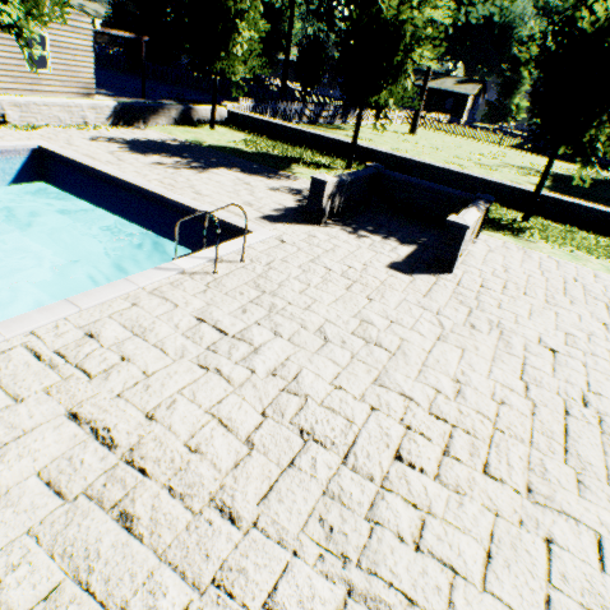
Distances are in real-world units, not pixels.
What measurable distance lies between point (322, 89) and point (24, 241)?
6565 cm

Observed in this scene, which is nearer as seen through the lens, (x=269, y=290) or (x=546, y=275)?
(x=269, y=290)

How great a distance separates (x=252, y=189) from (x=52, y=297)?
5422 mm

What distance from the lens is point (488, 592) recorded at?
3.09m

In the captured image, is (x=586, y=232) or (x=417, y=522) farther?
(x=586, y=232)

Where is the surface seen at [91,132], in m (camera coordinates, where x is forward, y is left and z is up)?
(13.46, 7.20, 5.87)

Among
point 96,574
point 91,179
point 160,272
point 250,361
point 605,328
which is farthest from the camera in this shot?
point 91,179

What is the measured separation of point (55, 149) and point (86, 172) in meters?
1.33

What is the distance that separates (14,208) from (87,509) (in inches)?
439

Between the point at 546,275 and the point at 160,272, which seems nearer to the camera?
the point at 160,272

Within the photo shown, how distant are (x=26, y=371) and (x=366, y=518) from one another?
11.4 ft

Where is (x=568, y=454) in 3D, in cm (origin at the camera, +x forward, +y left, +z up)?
(441, -279, -157)

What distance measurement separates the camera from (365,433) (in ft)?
13.7

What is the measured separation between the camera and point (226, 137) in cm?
1711

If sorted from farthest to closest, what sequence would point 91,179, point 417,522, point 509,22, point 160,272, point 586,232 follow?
point 509,22
point 586,232
point 91,179
point 160,272
point 417,522

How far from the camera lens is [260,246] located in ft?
25.2

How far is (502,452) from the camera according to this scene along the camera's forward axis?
4279 mm

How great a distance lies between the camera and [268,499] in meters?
3.41

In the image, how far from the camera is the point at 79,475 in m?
3.31

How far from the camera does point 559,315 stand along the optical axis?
7366 millimetres

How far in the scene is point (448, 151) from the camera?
90.1 ft

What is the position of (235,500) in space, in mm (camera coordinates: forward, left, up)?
(3348, 545, -1521)

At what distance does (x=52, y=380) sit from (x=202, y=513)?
2.04 metres
